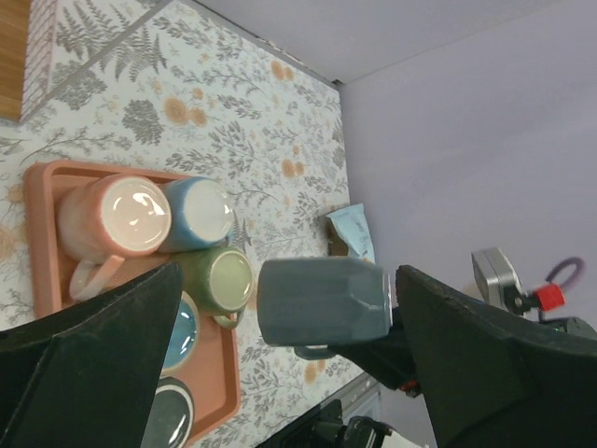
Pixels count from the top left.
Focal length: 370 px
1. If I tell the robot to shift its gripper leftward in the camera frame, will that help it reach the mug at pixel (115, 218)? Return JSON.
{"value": "yes"}
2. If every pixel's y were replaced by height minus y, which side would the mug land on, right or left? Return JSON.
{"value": "left"}
